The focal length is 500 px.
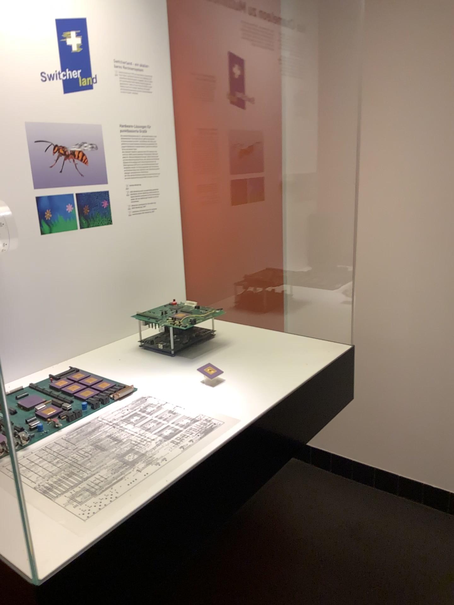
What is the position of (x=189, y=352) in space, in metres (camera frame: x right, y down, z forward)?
(-0.10, 0.15, 1.30)

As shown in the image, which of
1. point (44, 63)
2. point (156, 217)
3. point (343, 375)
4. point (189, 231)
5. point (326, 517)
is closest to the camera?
point (44, 63)

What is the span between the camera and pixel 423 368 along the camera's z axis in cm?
189

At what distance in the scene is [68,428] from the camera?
83 cm

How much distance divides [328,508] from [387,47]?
68.3 inches

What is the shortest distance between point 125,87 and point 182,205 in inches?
16.1

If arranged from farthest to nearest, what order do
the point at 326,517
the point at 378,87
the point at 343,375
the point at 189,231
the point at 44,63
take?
the point at 326,517 > the point at 378,87 > the point at 189,231 > the point at 343,375 > the point at 44,63

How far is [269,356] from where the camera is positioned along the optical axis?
1.23 metres

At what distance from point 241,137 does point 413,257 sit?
2.51 ft

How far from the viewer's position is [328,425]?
7.23 ft

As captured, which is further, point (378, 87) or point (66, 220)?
point (378, 87)

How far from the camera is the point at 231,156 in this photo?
5.84ft

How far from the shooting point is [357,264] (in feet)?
6.43

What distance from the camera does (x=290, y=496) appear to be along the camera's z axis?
208 centimetres

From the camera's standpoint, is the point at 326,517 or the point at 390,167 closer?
the point at 390,167

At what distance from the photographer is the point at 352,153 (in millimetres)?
1148

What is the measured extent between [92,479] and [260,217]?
1.37 meters

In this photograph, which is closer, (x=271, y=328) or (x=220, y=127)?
(x=271, y=328)

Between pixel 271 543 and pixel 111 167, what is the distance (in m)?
1.44

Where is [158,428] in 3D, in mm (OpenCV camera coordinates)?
(-125, 245, 928)

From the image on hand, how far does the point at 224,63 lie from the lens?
5.53 feet

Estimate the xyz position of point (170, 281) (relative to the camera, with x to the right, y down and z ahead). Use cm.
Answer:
(-18, -5, 157)

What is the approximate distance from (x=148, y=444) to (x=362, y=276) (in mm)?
1322
